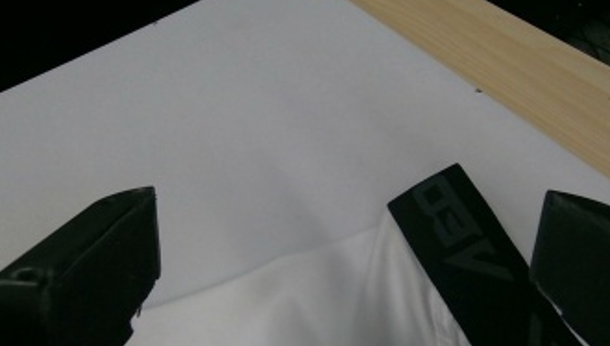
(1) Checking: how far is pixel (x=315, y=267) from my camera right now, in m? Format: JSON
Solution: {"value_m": 0.178}
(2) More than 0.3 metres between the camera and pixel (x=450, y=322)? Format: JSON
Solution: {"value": false}
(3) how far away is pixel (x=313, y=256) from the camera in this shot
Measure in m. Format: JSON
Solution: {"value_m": 0.182}
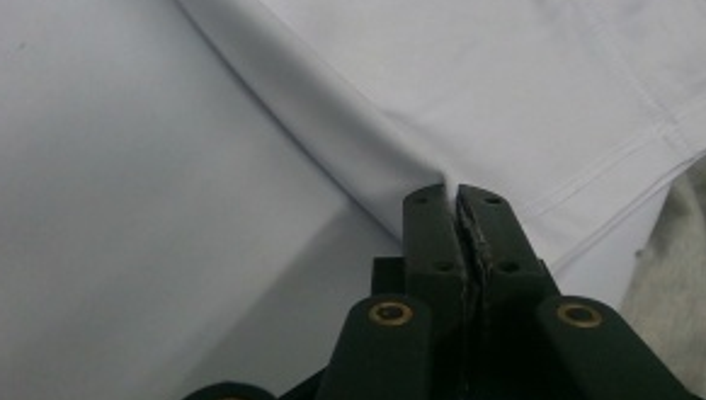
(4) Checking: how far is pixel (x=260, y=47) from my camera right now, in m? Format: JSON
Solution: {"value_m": 0.104}
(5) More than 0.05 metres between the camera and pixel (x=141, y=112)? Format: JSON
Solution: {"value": true}
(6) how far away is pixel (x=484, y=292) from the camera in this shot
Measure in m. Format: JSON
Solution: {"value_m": 0.078}
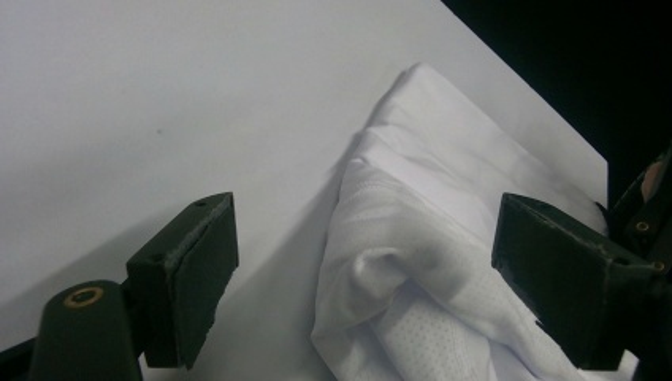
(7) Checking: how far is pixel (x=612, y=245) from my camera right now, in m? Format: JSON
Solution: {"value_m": 0.068}
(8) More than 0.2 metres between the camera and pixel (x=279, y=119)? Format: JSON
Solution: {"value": false}
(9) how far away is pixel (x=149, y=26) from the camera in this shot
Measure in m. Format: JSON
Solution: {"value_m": 0.149}
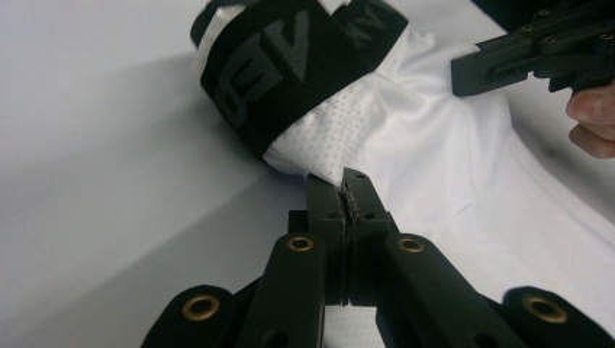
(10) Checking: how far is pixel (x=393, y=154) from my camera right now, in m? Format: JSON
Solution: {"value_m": 0.164}
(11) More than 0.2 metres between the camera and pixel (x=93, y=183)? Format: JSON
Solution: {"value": false}
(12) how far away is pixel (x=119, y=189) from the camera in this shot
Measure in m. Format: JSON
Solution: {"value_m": 0.107}
